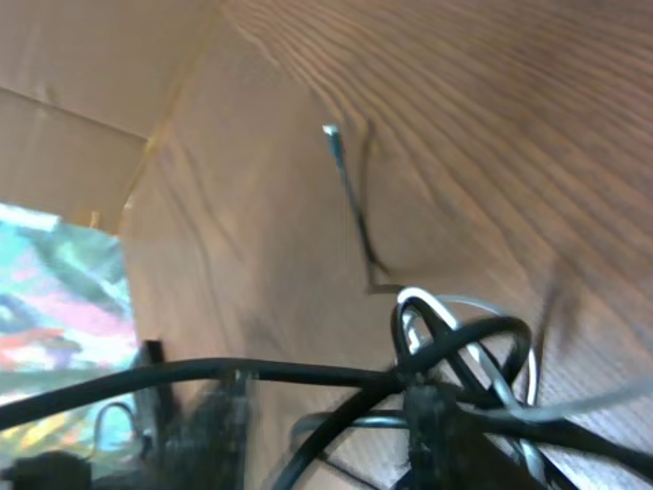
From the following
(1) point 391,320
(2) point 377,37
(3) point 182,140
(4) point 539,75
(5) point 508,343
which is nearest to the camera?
(5) point 508,343

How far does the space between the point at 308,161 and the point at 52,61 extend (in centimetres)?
51.0

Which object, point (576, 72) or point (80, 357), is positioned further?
point (80, 357)

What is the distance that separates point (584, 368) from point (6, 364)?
3.783 ft

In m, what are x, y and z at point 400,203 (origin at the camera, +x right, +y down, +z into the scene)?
(0.055, -0.031, 0.329)

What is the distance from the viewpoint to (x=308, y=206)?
1.360 ft

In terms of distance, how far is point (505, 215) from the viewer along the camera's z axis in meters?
0.265

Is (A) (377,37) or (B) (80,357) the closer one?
(A) (377,37)

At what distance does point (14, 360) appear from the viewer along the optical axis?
0.976m

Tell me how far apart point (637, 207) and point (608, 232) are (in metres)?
0.017

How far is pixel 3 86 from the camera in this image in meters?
0.660

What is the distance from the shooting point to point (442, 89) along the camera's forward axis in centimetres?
32.1

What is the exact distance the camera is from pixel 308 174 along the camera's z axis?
0.425 metres

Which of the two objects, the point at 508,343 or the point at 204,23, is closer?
the point at 508,343

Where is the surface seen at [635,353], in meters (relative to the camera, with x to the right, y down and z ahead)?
(0.142, 0.050, 0.203)

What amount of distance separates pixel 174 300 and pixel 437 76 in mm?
439

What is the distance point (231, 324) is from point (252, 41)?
371mm

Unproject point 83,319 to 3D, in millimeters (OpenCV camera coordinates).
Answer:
(-547, 167, 983)

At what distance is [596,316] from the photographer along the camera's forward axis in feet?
0.716

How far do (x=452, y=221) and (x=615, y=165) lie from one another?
0.096 meters

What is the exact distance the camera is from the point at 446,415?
2.76 inches

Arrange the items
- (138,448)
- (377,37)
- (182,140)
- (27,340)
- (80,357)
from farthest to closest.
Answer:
(80,357)
(27,340)
(182,140)
(138,448)
(377,37)

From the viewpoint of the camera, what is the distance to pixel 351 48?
0.414 meters
